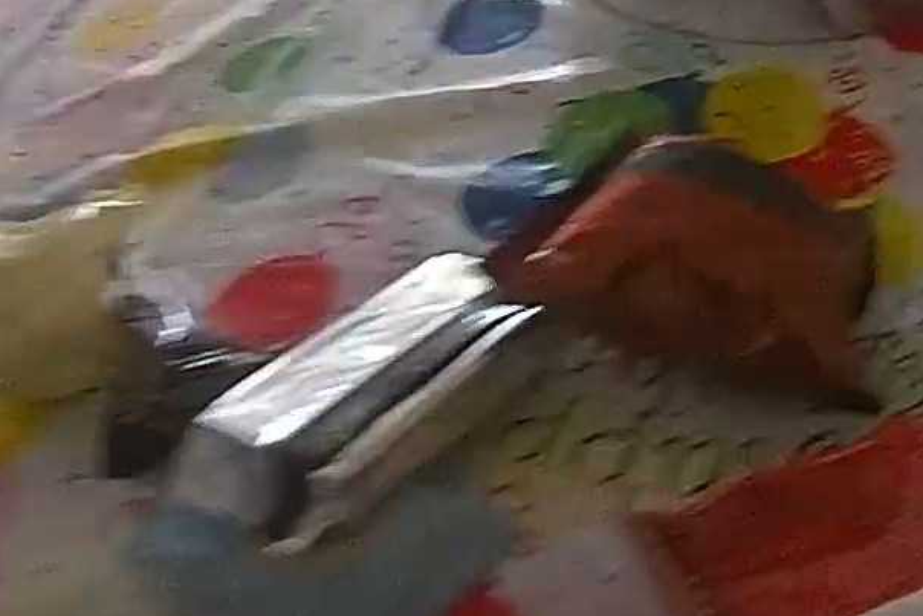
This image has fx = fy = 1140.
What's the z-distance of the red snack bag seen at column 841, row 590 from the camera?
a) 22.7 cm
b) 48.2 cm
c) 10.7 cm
a) 22.7 cm

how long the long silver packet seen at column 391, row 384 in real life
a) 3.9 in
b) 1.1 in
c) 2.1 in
a) 3.9 in

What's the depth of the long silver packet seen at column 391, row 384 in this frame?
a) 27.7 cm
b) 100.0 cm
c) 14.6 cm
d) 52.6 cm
a) 27.7 cm

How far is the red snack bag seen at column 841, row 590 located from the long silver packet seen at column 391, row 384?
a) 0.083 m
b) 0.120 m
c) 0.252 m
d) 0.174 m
b) 0.120 m

